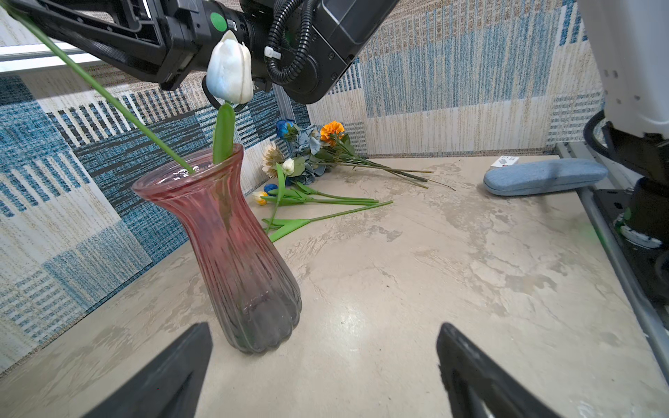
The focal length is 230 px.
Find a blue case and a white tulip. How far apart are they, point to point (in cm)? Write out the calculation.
Blue case: pixel (547, 176), depth ≈ 37.8 cm
White tulip: pixel (228, 70), depth ≈ 16.7 cm
Difference across the image ≈ 43.4 cm
Depth difference = 37.8 - 16.7 = 21.1 cm
Distance = √(difference across the image² + depth difference²) = √(43.4² + 21.1²) = 48.3 cm
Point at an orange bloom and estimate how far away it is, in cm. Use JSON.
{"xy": [333, 128], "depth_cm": 65.7}
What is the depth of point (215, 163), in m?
0.20
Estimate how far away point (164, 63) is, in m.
0.19
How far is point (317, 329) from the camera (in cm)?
29.0
